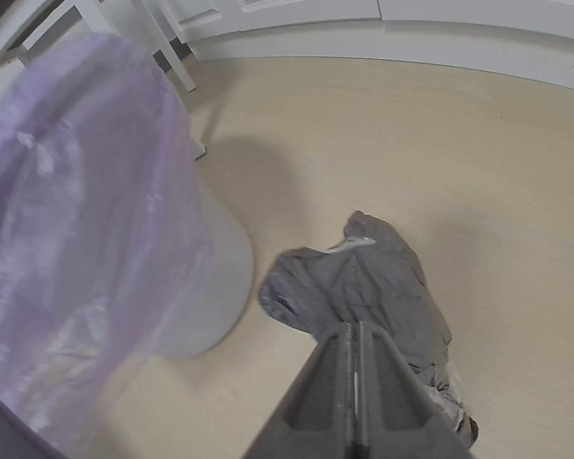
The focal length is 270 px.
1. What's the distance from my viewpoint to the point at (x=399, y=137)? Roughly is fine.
30 centimetres
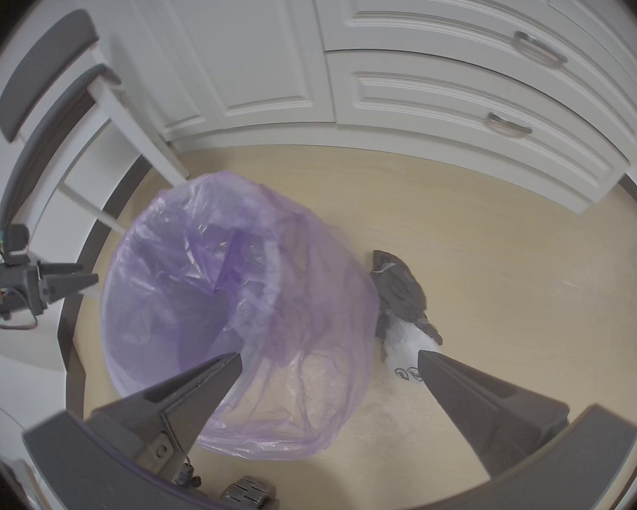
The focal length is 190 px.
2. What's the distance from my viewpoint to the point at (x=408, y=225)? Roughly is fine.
38 centimetres
